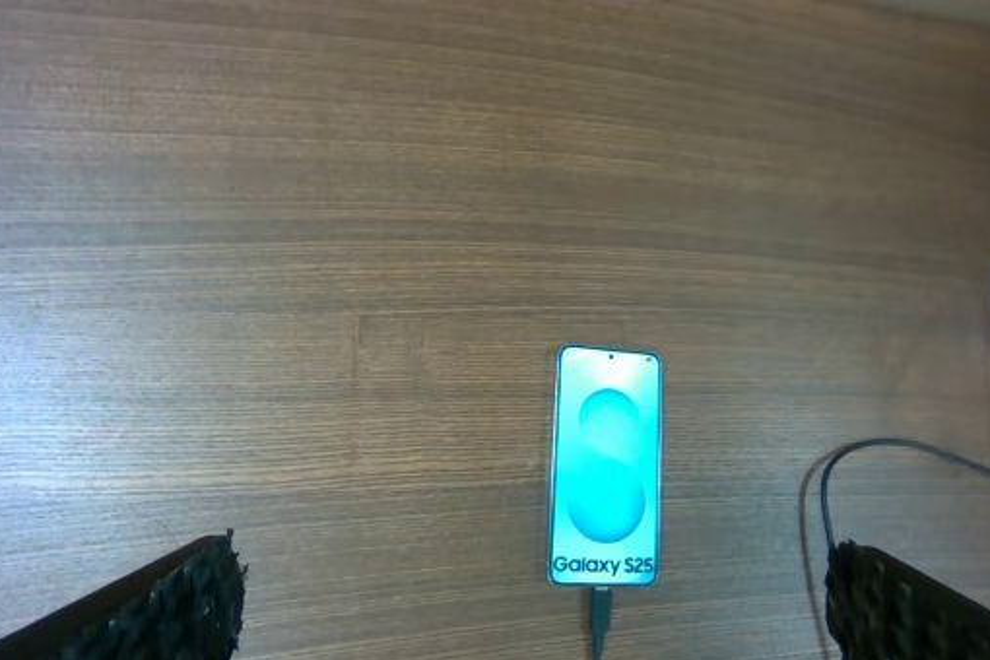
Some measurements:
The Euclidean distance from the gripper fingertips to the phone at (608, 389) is 12.2 in.
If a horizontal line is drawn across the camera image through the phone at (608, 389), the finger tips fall below it.
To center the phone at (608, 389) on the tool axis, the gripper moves 1.6 in to the right and 5.0 in down.
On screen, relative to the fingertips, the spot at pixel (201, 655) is lower.
